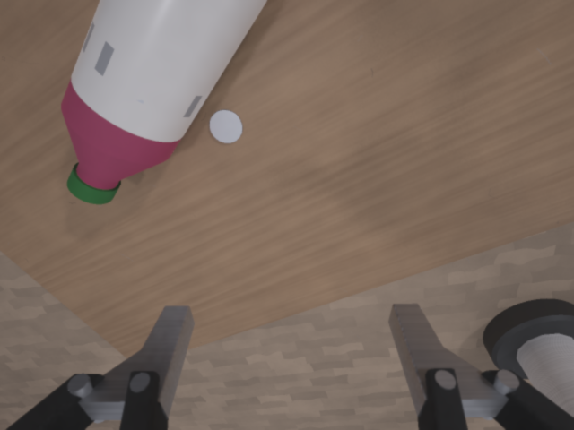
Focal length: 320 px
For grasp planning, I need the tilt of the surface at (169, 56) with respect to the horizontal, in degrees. Around 24°.
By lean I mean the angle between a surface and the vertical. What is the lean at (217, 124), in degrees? Around 90°.
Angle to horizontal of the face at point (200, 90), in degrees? Around 69°.
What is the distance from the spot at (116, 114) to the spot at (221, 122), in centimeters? Around 7.6 cm.
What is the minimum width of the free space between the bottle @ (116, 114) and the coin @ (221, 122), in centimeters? Around 1.6 cm.
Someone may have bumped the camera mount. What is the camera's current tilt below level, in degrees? Around 59°.
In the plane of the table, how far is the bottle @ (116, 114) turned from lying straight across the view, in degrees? Around 52°.
